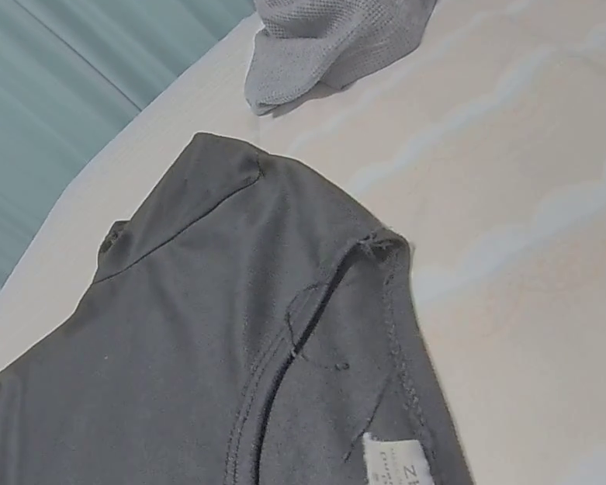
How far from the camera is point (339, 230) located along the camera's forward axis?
0.17 metres

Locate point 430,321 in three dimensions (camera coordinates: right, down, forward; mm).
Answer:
(41, 24, 127)

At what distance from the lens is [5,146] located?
156.8cm

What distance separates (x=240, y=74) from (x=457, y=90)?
1.367 feet

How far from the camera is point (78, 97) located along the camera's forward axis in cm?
148.4

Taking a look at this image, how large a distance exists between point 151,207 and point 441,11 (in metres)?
0.27

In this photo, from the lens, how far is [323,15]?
0.27 metres

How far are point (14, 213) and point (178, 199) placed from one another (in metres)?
2.09

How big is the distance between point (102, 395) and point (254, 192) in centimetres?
14.8

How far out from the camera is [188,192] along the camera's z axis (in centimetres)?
29.3

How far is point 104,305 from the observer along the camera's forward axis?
0.27 metres

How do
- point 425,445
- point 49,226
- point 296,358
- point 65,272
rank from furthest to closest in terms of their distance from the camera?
point 49,226 → point 65,272 → point 296,358 → point 425,445

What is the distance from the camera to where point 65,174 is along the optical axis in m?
1.70

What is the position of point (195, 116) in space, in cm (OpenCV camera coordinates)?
(-14.2, -18.0, 55.0)

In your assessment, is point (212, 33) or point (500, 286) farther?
point (212, 33)

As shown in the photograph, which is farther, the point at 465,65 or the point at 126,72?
the point at 126,72

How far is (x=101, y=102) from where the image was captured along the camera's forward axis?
150.8 cm

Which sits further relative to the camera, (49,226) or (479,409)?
(49,226)

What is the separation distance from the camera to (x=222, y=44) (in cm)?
102.4

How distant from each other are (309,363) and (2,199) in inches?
89.30

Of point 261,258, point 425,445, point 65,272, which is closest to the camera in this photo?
point 425,445

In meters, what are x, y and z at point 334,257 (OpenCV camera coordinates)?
(0.012, 0.006, 0.160)

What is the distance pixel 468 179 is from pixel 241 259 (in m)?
0.11
